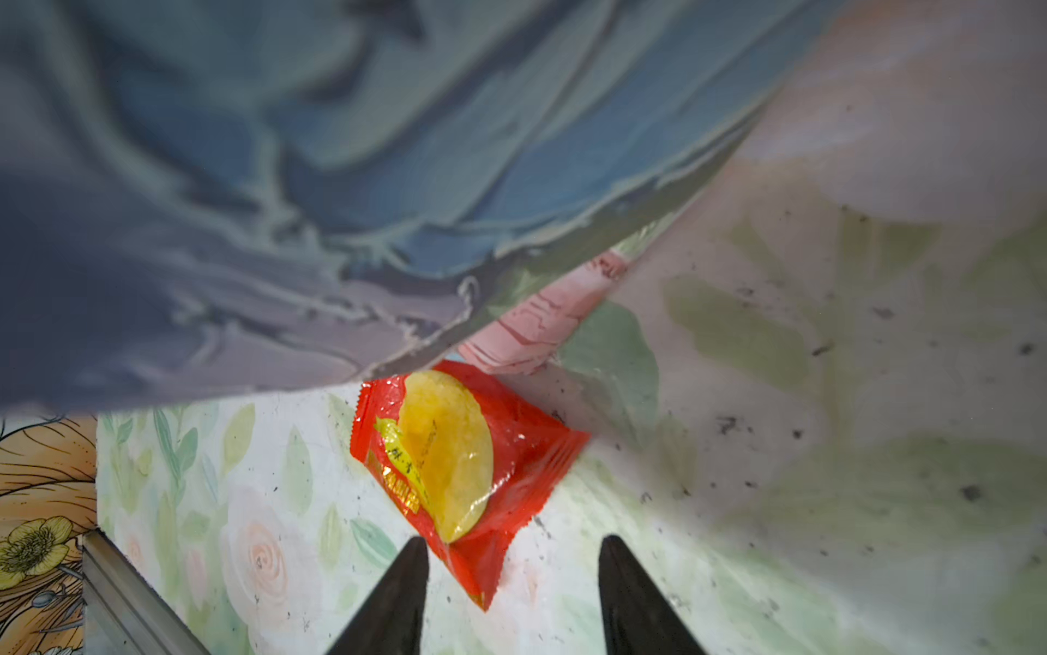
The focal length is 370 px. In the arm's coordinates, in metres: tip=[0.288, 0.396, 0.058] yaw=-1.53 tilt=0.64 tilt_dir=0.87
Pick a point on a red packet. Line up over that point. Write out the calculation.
Red packet: pixel (464, 470)
Where the gripper would land: (573, 487)
Offset right in the image: about -0.032 m
Offset up in the image: about 0.006 m
Image right, in the arm's axes = (cos(yaw), sin(yaw)) = (cos(-1.53), sin(-1.53)) = (0.041, -0.999)
Image up, in the arm's axes = (-sin(yaw), cos(yaw)) = (0.999, 0.041)
Move = offset right * image right + offset up * image up = -0.032 * (0.041, -0.999) + 0.006 * (0.999, 0.041) = (0.005, 0.032) m
Goal = tip + move = (0.288, 0.396) + (0.005, 0.032) = (0.293, 0.428) m
Distance to move = sqrt(0.005^2 + 0.032^2) = 0.032 m
Lined up already (within 0.02 m)? 0.032 >= 0.02, so no
